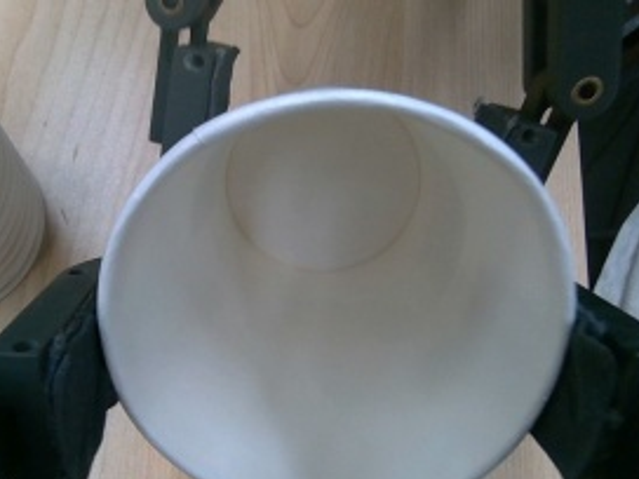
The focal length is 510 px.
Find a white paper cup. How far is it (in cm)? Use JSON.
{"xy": [337, 278], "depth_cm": 15.0}
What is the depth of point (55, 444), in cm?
7.2
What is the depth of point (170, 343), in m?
0.095
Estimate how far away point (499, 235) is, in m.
0.086
